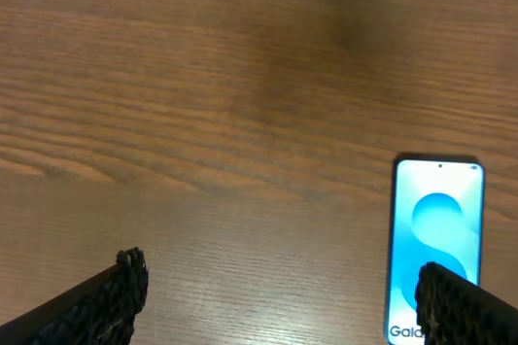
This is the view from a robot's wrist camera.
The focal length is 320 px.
Euclidean distance, fingertips → the phone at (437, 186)?
A) 11.1 centimeters B) 21.3 centimeters
Answer: B
